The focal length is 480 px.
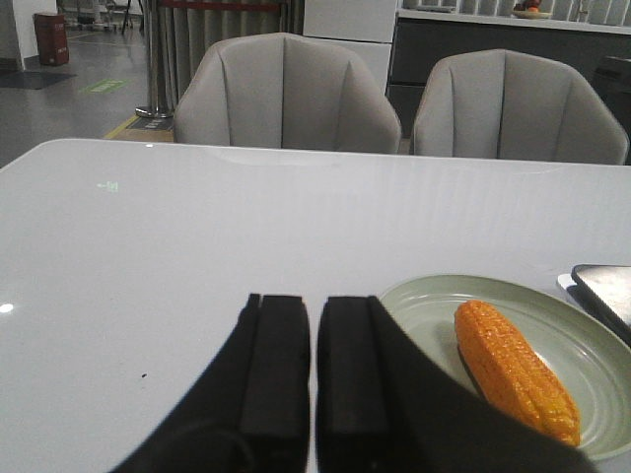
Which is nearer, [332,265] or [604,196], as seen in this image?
[332,265]

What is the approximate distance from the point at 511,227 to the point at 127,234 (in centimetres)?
46.4

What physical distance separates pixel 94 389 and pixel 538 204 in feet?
2.026

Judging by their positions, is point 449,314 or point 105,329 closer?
point 105,329

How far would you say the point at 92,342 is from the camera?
0.371 m

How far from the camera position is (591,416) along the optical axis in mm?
327

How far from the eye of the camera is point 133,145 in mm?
790

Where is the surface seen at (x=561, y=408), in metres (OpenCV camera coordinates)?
(0.142, 0.113, 0.283)

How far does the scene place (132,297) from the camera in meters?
0.427

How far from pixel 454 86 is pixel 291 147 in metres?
0.405

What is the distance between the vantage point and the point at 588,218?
667 millimetres

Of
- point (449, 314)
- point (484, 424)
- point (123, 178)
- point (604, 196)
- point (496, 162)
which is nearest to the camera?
point (484, 424)

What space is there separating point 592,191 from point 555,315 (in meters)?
0.444

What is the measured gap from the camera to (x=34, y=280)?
43.9 centimetres

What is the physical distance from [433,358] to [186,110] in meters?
0.767

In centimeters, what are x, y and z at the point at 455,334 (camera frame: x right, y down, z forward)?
(10.9, 9.3, 37.8)

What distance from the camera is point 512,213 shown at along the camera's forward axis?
2.185ft

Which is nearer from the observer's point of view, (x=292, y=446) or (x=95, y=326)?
(x=292, y=446)

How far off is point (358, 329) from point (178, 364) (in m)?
0.291

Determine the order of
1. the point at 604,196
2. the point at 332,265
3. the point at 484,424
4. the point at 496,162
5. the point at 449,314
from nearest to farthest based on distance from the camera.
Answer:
the point at 484,424 → the point at 449,314 → the point at 332,265 → the point at 604,196 → the point at 496,162

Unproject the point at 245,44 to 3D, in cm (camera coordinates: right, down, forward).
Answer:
(-15.7, -37.4, 106.9)

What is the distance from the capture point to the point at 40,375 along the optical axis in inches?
13.23

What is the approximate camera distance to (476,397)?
0.074 m
